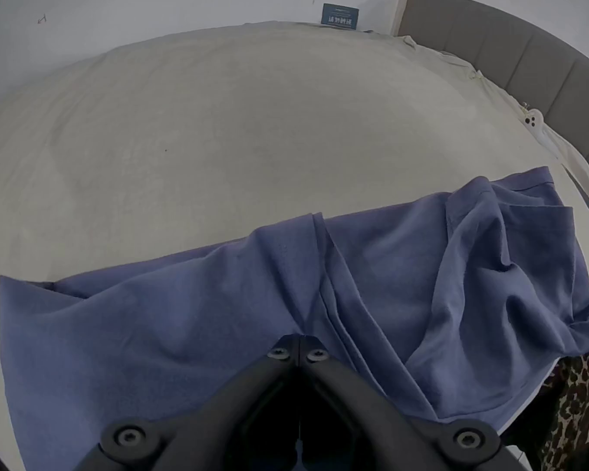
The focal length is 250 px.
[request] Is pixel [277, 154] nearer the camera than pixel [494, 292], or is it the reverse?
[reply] Pixel [494, 292].
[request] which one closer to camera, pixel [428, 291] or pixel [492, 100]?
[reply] Pixel [428, 291].
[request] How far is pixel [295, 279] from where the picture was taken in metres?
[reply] 0.128 meters.
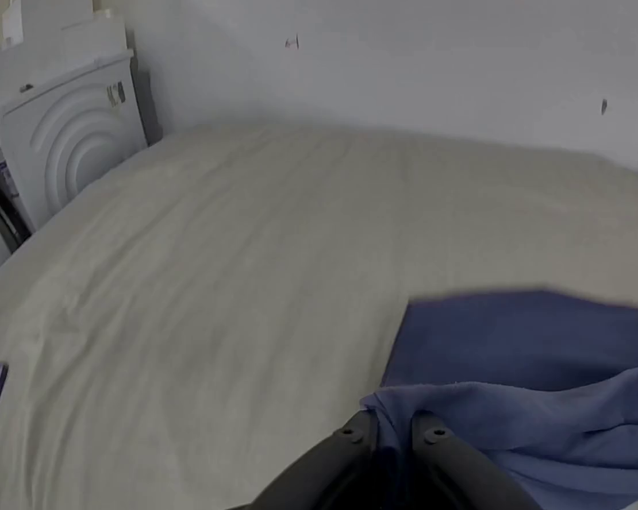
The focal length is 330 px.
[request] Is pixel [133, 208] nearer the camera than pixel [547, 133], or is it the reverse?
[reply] Pixel [133, 208].
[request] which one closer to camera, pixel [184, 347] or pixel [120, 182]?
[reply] Pixel [184, 347].
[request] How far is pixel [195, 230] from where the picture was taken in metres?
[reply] 0.523 meters.
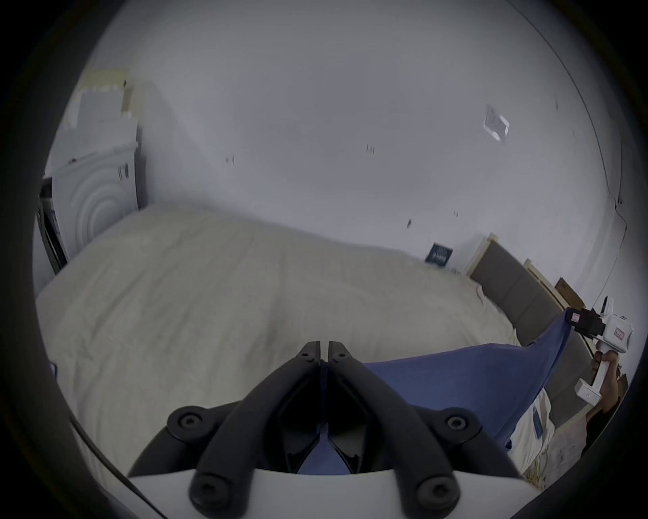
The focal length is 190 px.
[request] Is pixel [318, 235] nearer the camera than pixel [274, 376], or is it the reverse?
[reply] Pixel [274, 376].
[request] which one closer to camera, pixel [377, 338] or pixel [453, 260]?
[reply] Pixel [377, 338].
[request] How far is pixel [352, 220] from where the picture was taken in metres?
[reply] 0.958 meters.
